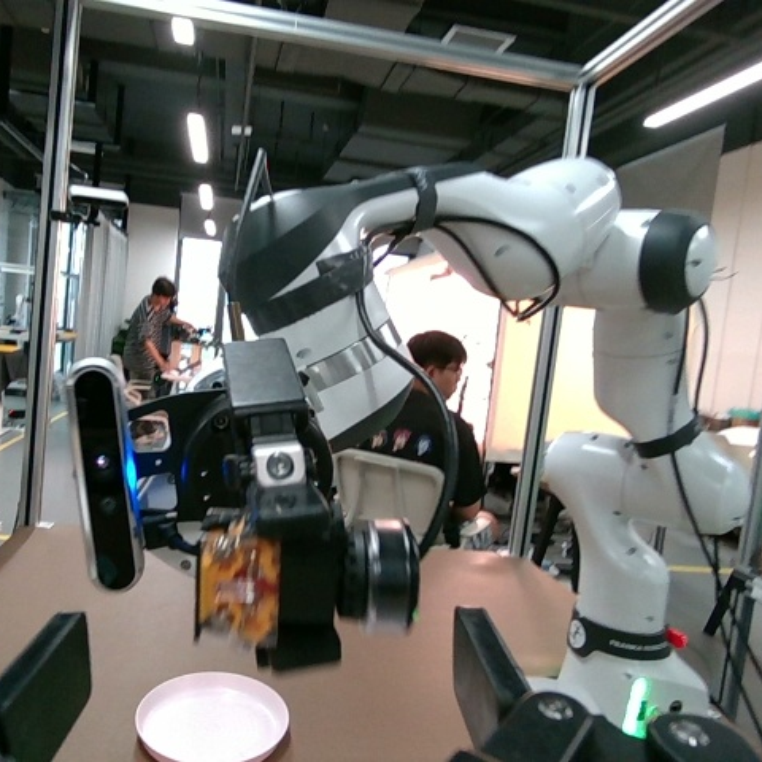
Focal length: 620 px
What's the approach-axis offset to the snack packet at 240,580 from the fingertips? 3.1 inches
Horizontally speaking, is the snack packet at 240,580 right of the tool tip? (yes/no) no
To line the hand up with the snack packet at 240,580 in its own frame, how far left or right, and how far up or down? left: 0.7 inches and down: 0.9 inches
